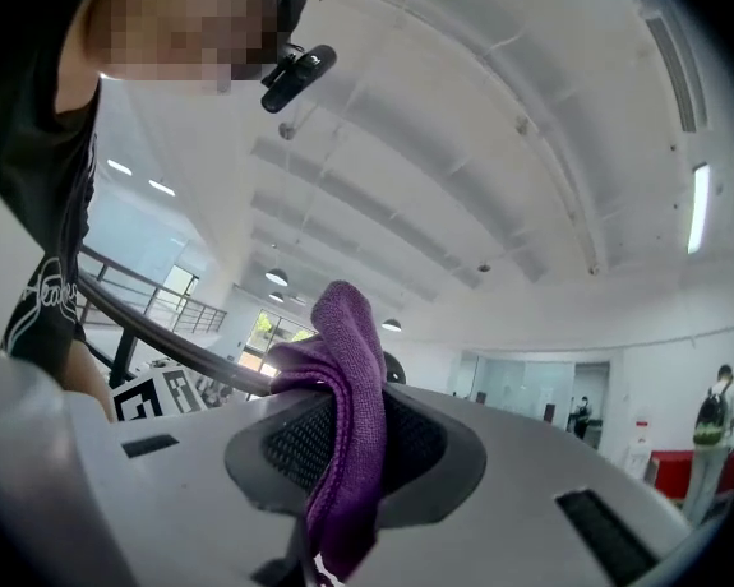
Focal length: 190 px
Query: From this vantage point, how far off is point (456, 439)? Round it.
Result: I'd say 7 centimetres.
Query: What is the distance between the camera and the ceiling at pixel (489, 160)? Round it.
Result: Looks like 196 centimetres.
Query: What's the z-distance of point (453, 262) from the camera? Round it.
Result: About 434 centimetres from the camera.
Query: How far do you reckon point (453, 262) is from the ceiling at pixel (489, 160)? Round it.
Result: My estimate is 261 centimetres.
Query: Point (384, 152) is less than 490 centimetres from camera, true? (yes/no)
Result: Yes
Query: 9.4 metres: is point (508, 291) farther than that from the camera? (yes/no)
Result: No
